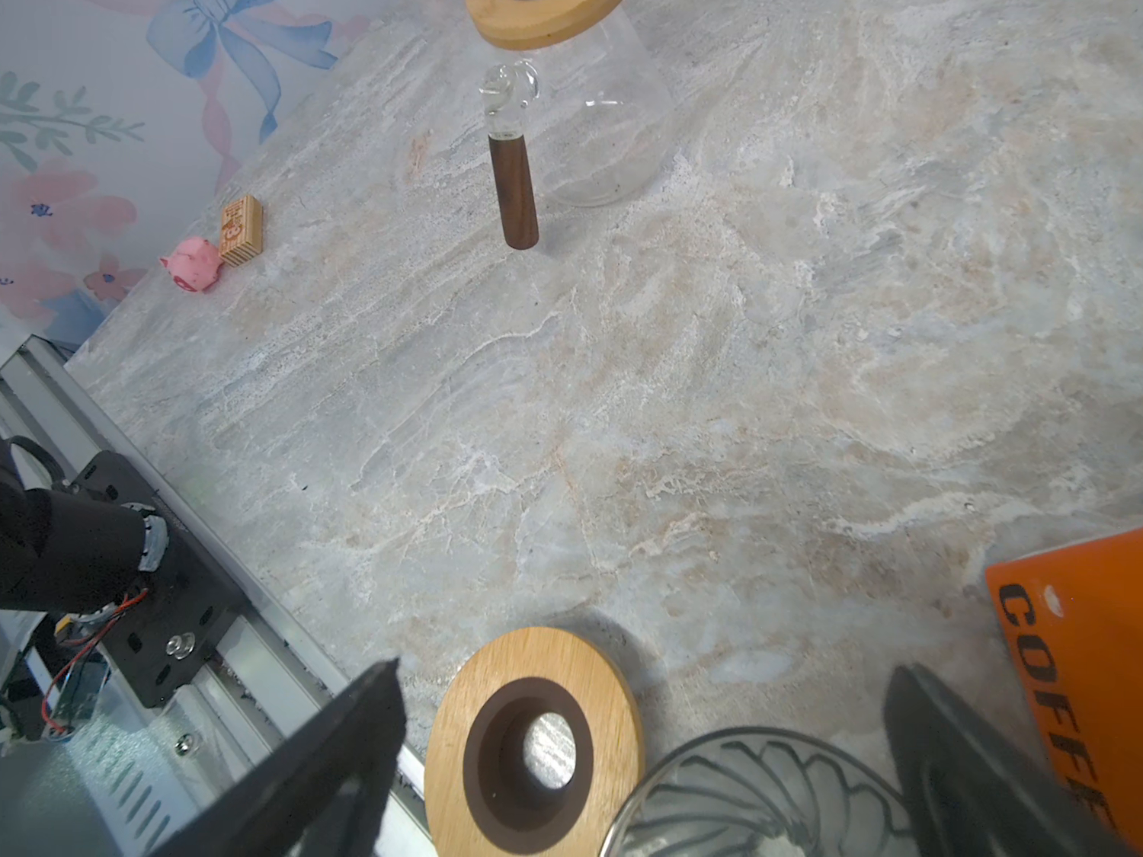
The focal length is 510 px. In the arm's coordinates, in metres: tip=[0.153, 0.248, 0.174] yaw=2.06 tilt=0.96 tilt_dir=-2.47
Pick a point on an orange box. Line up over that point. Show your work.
Orange box: at (1119, 611)
Where the gripper would land: (729, 679)
Error right in the picture ≈ 0.123 m
Error up in the picture ≈ 0.017 m
Picture right, in the arm's axes = (cos(yaw), sin(yaw)) = (cos(2.06), sin(2.06)) = (-0.470, 0.883)
Picture up, in the arm's axes = (-sin(yaw), cos(yaw)) = (-0.883, -0.470)
Move = error right · picture right + error up · picture up = 0.123 · (-0.470, 0.883) + 0.017 · (-0.883, -0.470) = (-0.073, 0.101) m
Target = tip + move = (0.153, 0.248) + (-0.073, 0.101) = (0.080, 0.349) m
Length of the move = √((-0.073)² + 0.101²) = 0.125 m
Lined up before moving (within 0.02 m)? 0.125 ≥ 0.02, so no
